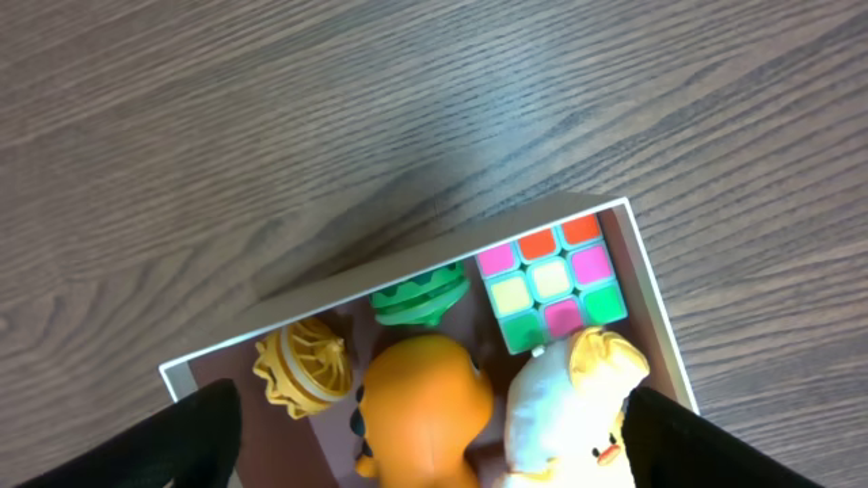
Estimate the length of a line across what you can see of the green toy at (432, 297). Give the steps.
Real size: about 4.6 cm
Endpoints: (377, 318), (468, 285)
Size in the image = sqrt((468 - 377)^2 + (318 - 285)^2) = 97 px
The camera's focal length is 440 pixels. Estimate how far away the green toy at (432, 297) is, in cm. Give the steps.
Distance = focal length * real size / size in the image = 440 * 4.6 / 97 = 20.9 cm
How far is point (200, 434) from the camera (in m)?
0.078
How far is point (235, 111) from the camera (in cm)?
24.6
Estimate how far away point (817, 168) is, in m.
0.238
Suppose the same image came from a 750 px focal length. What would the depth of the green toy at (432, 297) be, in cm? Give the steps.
Distance = focal length * real size / size in the image = 750 * 4.6 / 97 = 35.6 cm
